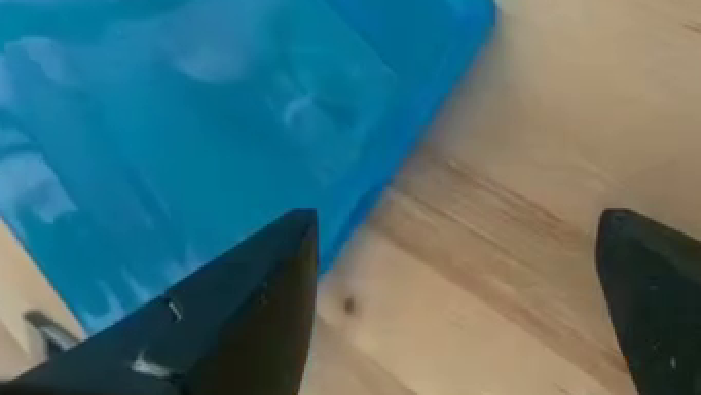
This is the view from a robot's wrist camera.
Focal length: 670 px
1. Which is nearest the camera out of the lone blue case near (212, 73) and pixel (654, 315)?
pixel (654, 315)
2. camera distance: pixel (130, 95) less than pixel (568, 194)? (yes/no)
no
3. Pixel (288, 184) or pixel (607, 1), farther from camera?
pixel (288, 184)
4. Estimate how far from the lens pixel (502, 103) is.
11.3 cm
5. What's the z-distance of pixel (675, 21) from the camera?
9.0 cm
